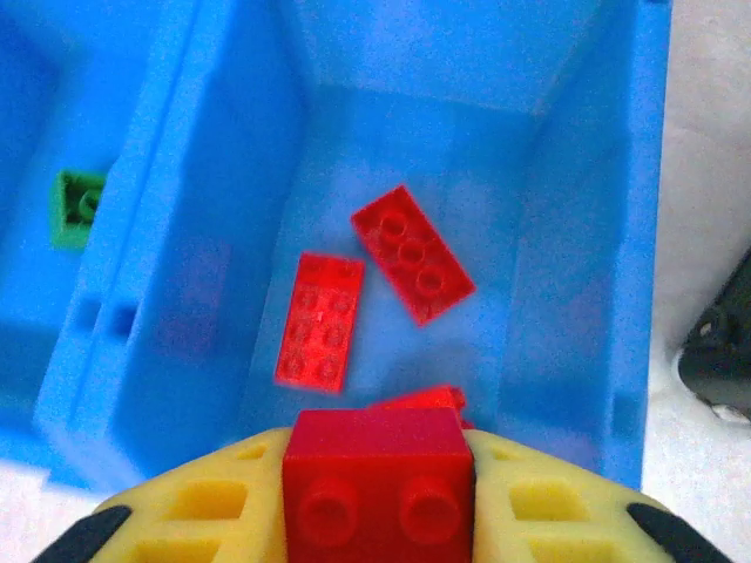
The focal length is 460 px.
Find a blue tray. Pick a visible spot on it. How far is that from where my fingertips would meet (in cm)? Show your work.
Where the fingertips would meet: at (377, 456), depth ~ 9.3 cm
Blue tray: at (514, 112), depth ~ 25.2 cm
Forward = object depth - fingertip depth = 25.2 - 9.3 = 15.9 cm
Right of the fingertips ~ 7.8 cm
Down from the fingertips ~ -12.9 cm
Straight-line distance = sqrt(forward**2 + right**2 + down**2) = sqrt(15.9**2 + 7.8**2 + (-12.9)**2) = 21.9 cm
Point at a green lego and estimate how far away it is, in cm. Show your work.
Location: (76, 190)
Opposite edges: (59, 247), (82, 172)
Span in the image = sqrt((82 - 59)**2 + (247 - 172)**2) = 78 px
Actual span ~ 4.0 cm
Depth = focal length * actual span / span in the image = 460 * 4.0 / 78 = 23.6 cm
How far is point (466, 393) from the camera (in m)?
0.227
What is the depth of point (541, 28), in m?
0.198
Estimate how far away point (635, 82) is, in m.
0.144
